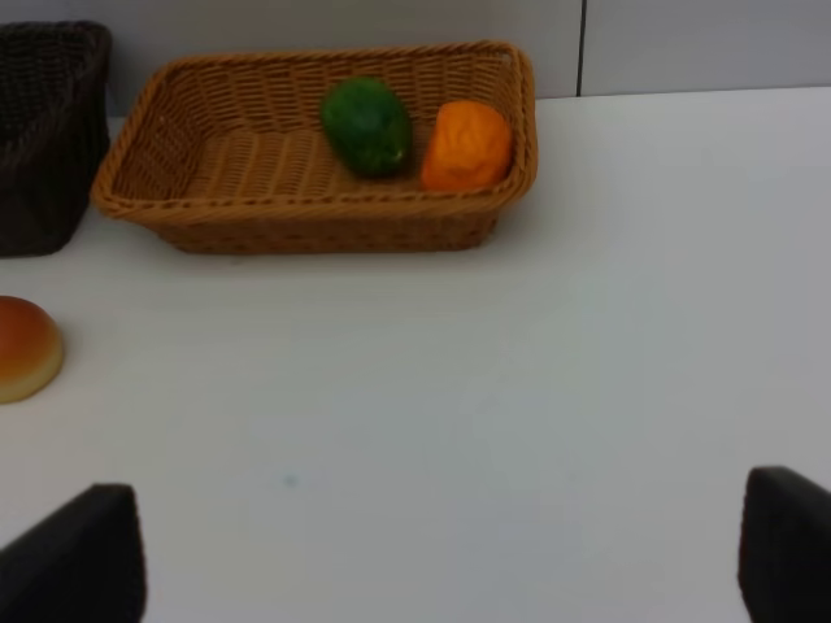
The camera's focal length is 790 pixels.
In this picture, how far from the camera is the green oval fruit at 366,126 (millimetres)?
approx. 599 mm
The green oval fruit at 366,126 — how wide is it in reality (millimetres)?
approx. 65 mm
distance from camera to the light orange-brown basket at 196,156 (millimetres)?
approx. 665 mm
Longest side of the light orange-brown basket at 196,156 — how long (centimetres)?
approx. 30.3 cm
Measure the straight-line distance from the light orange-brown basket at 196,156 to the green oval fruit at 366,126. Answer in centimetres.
approx. 16.0 cm
